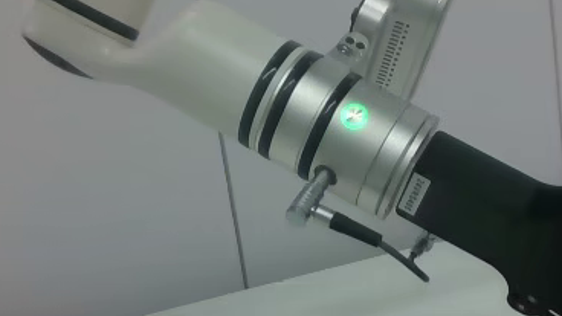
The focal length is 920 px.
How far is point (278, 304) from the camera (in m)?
0.781
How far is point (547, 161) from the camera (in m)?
1.059
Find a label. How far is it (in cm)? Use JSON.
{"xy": [420, 183], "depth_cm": 48.8}
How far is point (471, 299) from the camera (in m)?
0.699
